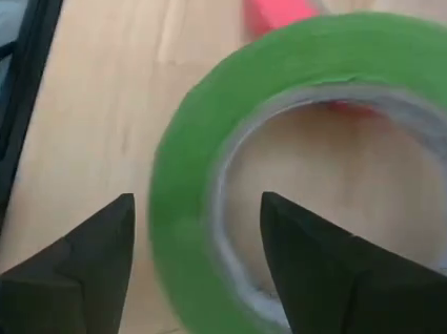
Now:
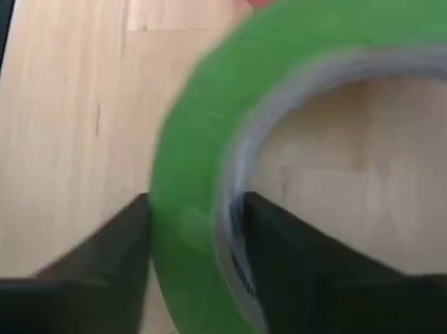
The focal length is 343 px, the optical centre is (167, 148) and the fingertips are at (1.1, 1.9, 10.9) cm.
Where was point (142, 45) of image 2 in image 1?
[169, 76]
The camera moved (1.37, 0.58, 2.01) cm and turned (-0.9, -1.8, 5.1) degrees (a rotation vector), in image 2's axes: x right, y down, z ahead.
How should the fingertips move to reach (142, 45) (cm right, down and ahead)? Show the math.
Match in image 1: (169, 76)
Lens distortion: small
Without the rotation = (169, 76) rotated by (0.9, 1.8, -5.1) degrees = (173, 70)
Parallax in x = 173 − 142 = 31 px
Pixels from centre = 173 − 167 = 6 px
Depth = (focal length × move right − pixels from centre × move ahead) ÷ parallax = (343 × 1.37 − 6 × 2.01) ÷ 31 = (469.91 − 12.06) ÷ 31 = 457.85 ÷ 31 = 14.8 cm
Right of the camera = (x − centre x) × depth ÷ focal length = (142 − 167) × 14.8 ÷ 343 = -1.1 cm
Down from the camera = (y − centre y) × depth ÷ focal length = (45 − 148) × 14.8 ÷ 343 = -4.4 cm
Offset = (right, down, depth) − fingertips = (-1.1, -4.4, 14.8) − (1.1, 1.9, 10.9) = (-2.2, -6.3, 3.9) cm
If I closed now, would that point be between the fingertips? no
